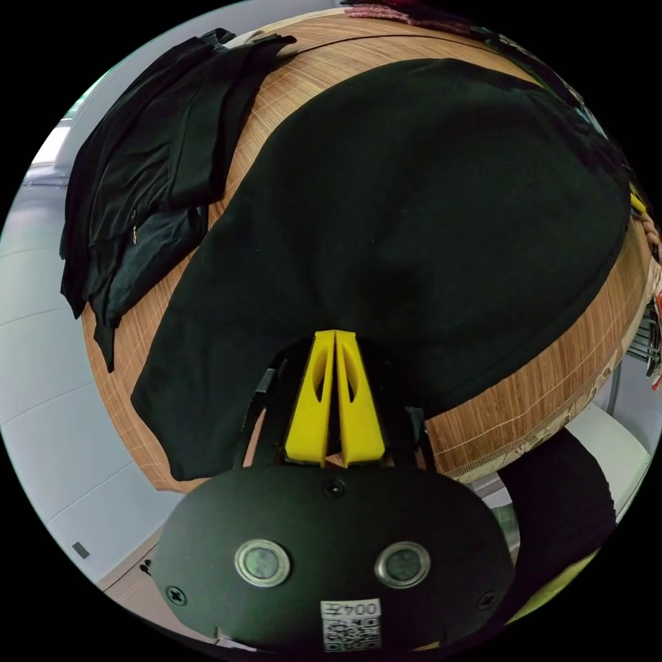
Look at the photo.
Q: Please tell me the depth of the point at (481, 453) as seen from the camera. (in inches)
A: 7.0 inches
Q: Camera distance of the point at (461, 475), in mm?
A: 188 millimetres
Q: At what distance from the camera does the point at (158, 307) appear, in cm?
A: 27.1 centimetres
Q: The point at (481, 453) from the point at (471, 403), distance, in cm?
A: 8.3 centimetres
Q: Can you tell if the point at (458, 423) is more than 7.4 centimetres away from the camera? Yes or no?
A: yes
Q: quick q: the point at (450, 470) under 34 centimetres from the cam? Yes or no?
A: yes
